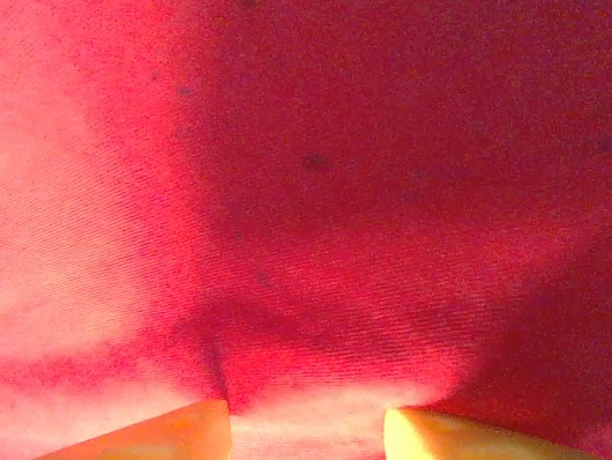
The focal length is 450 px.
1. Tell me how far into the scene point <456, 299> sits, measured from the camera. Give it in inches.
It's roughly 2.8 inches from the lens.
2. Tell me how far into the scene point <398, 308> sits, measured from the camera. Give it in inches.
It's roughly 3.0 inches from the lens.
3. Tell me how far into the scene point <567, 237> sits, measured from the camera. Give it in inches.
It's roughly 2.6 inches from the lens.
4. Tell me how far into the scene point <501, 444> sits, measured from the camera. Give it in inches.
It's roughly 2.7 inches from the lens.
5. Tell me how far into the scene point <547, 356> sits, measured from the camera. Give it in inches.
It's roughly 2.9 inches from the lens.
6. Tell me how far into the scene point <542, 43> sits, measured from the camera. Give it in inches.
It's roughly 2.3 inches from the lens.
